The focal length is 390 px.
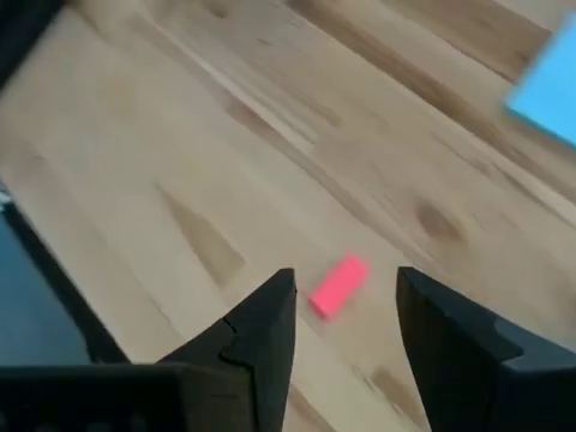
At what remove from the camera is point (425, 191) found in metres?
0.27

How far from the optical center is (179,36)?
1.217 feet

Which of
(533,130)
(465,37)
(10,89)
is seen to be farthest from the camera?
(10,89)

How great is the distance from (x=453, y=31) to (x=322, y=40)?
101mm

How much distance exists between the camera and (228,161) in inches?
13.03

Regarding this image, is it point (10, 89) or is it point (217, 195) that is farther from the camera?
point (10, 89)

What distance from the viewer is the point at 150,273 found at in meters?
0.34

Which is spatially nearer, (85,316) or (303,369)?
(303,369)

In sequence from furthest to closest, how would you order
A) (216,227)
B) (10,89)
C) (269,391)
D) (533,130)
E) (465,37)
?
(10,89), (216,227), (465,37), (533,130), (269,391)

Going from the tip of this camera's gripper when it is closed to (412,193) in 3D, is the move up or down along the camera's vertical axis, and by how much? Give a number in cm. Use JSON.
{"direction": "up", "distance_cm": 3.5}

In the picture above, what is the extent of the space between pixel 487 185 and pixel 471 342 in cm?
22.2

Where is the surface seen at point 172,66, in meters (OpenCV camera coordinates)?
(-0.106, -0.138, 0.368)

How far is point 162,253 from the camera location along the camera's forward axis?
34.1cm

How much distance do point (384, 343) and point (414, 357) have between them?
0.611 feet

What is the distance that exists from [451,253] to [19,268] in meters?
0.40

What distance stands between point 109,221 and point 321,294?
0.21 m

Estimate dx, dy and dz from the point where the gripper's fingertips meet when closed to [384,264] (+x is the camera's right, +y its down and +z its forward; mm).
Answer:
(51, 15, 164)

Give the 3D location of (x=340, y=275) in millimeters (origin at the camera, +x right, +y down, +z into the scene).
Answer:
(38, 43, 278)

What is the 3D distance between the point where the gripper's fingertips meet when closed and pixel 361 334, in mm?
177

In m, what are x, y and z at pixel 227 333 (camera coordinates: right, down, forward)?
(-0.010, 0.020, 0.069)

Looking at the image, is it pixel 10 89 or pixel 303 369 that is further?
pixel 10 89

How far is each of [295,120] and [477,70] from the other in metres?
0.14

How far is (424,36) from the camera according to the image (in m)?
0.29

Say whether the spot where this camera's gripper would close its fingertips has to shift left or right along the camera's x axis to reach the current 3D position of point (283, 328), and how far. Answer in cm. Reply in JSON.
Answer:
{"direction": "left", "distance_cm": 1.9}

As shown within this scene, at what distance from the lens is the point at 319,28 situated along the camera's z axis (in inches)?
12.59

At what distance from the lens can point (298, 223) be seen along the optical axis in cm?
30.0

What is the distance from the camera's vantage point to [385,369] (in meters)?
0.26
